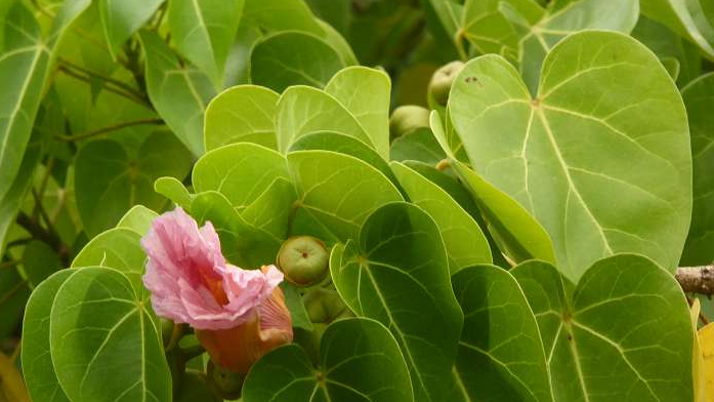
Planning a pinch grasp on the green seed pod at column 303, row 260: how wide is it, in m? Leave out the unit.

0.022

Could you estimate how far the heart-shaped green leaf at column 619, row 371 is from the camera, in m? Leave out the unit.

0.760

Give the true size of the pink flower along its longest axis. Measure in m. Leave out the unit.

0.066

Estimate how far from the lens the green seed pod at column 303, row 260 is. Measure in m. Leave out the unit.

0.753

